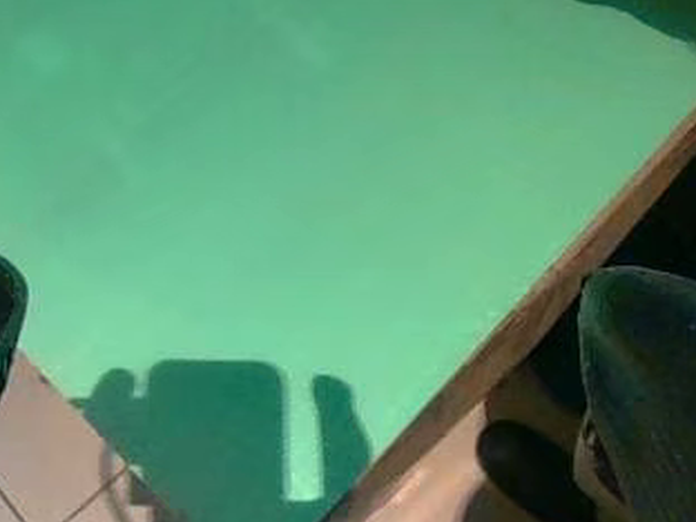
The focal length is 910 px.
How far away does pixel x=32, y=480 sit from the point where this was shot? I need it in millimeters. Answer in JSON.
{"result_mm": 813}
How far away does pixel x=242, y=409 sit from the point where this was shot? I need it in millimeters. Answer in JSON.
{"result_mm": 330}
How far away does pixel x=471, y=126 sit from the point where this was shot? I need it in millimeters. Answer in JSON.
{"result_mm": 389}
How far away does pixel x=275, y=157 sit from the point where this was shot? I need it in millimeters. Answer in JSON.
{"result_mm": 372}
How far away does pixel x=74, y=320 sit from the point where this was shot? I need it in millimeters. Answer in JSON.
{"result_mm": 334}
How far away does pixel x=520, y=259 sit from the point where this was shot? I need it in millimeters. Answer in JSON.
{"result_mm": 368}
